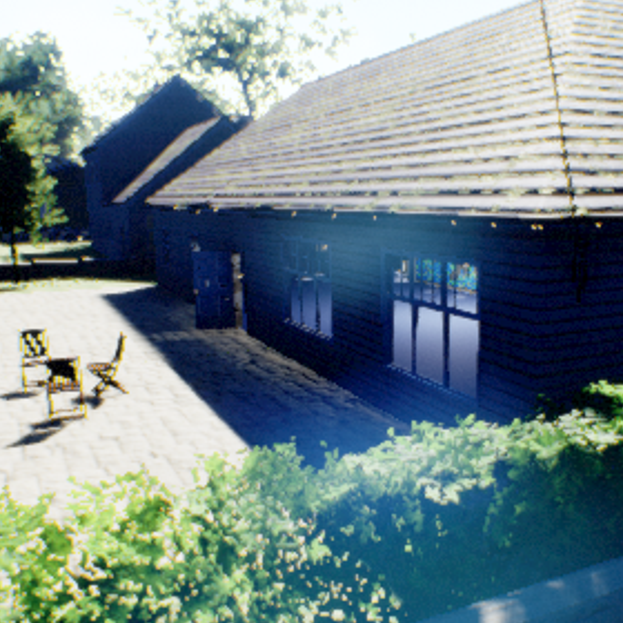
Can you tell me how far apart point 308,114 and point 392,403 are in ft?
42.5

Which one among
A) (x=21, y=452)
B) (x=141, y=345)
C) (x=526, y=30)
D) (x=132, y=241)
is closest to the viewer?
(x=21, y=452)

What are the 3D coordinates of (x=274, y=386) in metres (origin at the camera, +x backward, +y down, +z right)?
(-14.36, 1.50, -0.68)

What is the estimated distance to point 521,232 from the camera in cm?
786

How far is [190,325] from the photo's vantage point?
2139cm

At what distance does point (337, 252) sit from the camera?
45.0 feet

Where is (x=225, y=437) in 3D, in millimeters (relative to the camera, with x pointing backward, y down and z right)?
(-11388, 1995, -1308)

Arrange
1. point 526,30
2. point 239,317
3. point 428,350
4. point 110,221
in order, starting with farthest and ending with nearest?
point 110,221, point 239,317, point 428,350, point 526,30

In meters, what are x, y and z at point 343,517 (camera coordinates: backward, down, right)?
(-4.88, 1.43, 0.24)

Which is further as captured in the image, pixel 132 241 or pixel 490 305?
pixel 132 241

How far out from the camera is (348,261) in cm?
1328

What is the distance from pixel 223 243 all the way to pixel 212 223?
4.16ft

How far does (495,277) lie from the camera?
29.8 feet

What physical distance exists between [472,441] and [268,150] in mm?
17367

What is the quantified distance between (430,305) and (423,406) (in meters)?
1.64

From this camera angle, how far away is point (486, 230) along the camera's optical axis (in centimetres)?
848

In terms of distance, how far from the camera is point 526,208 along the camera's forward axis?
819 cm

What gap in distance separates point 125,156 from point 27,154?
51.8ft

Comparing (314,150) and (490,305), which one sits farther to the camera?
(314,150)

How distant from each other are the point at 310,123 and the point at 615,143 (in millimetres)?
12614

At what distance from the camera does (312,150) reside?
18.1m

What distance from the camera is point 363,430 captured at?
11.4m

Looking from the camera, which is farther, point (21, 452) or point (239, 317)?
point (239, 317)
